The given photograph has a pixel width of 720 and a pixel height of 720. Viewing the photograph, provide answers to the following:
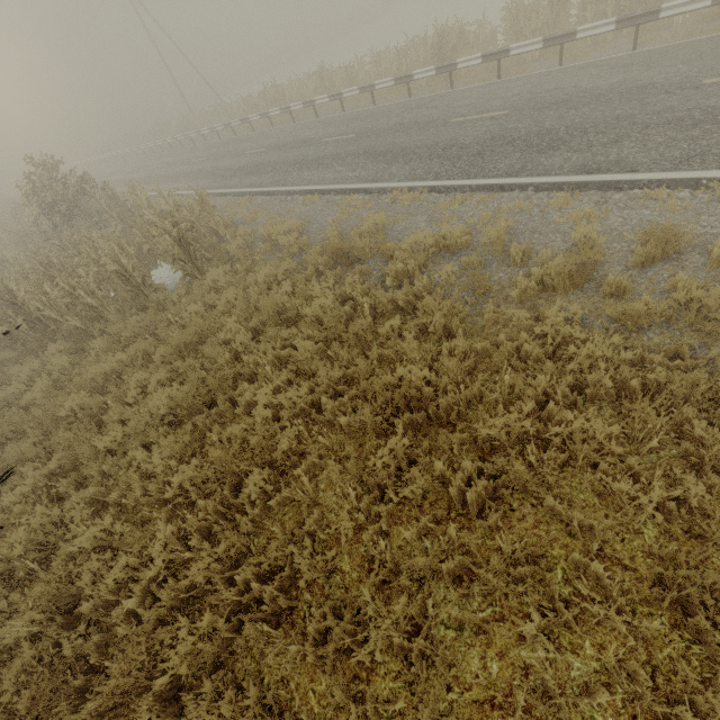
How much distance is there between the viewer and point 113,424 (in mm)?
6332

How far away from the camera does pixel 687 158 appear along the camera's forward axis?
6.11 metres

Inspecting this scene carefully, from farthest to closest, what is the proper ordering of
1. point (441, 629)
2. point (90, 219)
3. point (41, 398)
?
point (90, 219), point (41, 398), point (441, 629)

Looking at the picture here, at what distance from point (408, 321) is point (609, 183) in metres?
4.50

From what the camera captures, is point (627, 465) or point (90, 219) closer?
point (627, 465)

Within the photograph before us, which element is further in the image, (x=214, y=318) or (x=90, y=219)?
(x=90, y=219)

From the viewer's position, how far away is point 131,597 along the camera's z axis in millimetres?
4406

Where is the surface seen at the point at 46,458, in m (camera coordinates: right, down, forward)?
(-5.92, 1.86, 6.80)

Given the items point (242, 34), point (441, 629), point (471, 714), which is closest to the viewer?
point (471, 714)

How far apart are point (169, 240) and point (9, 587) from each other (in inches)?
288

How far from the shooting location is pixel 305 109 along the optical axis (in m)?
21.4

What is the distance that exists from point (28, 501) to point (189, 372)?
3.39 metres

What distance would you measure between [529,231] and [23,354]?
13281mm

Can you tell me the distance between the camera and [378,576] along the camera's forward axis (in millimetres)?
3400

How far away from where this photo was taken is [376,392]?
4.94 meters

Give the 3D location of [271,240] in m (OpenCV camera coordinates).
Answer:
(-2.46, -3.34, 10.02)

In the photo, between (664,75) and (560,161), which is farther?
(664,75)

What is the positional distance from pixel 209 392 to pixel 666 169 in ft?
28.5

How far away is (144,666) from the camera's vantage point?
3590 millimetres

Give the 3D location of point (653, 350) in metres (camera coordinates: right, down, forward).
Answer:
(3.51, -0.11, 4.31)

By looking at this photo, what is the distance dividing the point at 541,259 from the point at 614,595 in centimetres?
459

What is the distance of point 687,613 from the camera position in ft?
9.34

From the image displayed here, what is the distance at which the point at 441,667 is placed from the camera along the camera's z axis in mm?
2828
